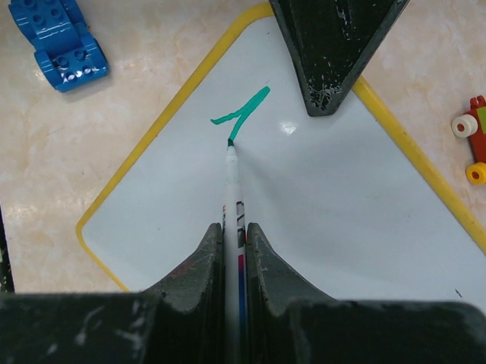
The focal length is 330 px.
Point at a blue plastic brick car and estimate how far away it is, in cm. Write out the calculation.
Pixel: (48, 19)
Edges: (36, 49), (85, 23)
Apparent span = √((85 − 36)² + (49 − 23)²) = 55 px
Physical span ≈ 5.2 cm
Depth = focal length × physical span / apparent span = 330 × 5.2 / 55 = 31.2 cm
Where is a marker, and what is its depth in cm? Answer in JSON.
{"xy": [234, 236], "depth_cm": 11.6}
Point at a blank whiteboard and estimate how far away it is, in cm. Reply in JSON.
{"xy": [361, 227], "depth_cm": 17.3}
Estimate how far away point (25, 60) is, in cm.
32.1
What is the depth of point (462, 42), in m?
0.433
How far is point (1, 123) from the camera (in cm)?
31.5
